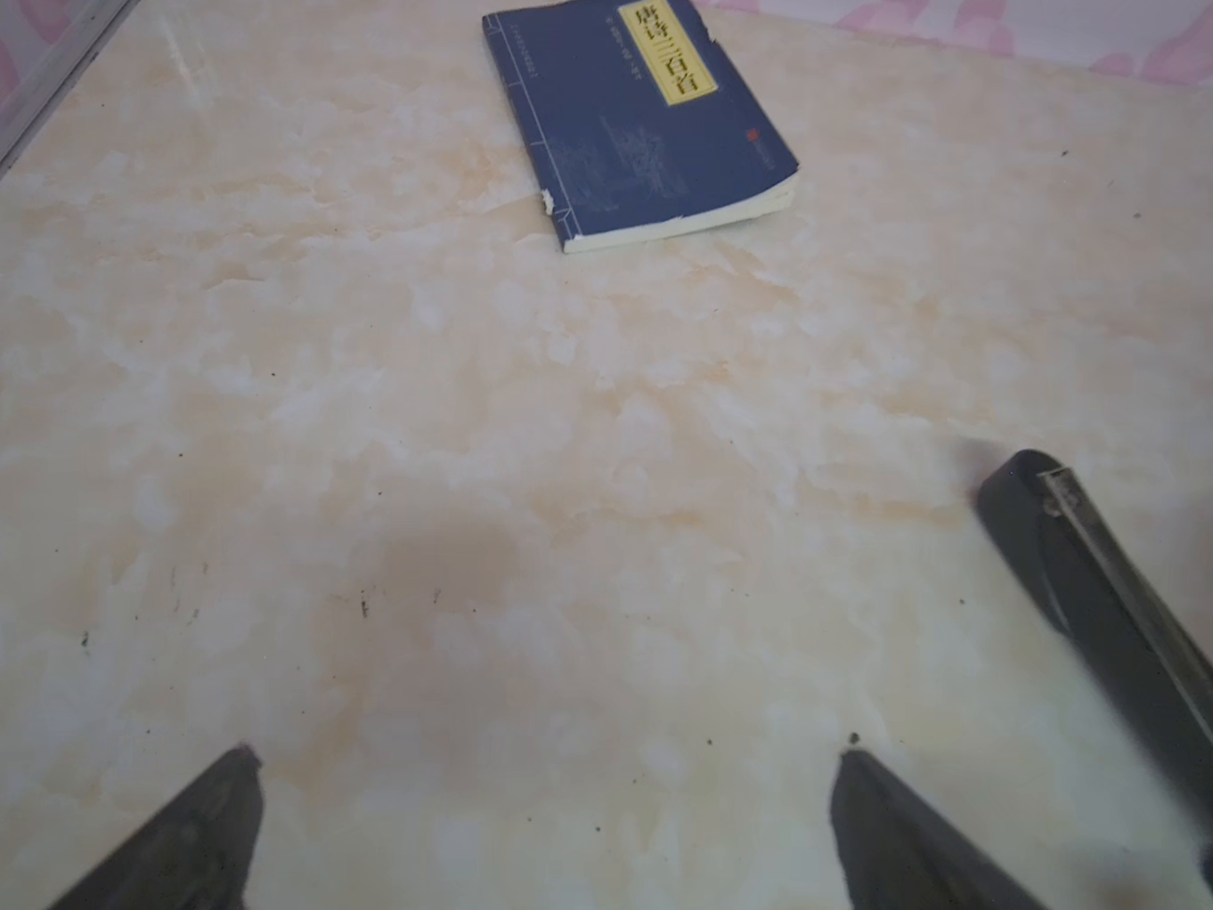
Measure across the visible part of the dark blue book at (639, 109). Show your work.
True span ≈ 13.3 cm
Endpoints: (526, 150), (739, 74)
Span in pixels = √((739 - 526)² + (150 - 74)²) = 226 px
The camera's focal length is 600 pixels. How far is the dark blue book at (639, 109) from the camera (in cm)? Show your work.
Distance = focal length × true span / span in pixels = 600 × 13.3 / 226 = 35.3 cm
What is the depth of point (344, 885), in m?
0.184
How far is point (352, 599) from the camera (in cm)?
22.2
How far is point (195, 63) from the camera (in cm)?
35.2
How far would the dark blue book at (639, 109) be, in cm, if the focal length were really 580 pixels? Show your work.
Distance = focal length × true span / span in pixels = 580 × 13.3 / 226 = 34.1 cm
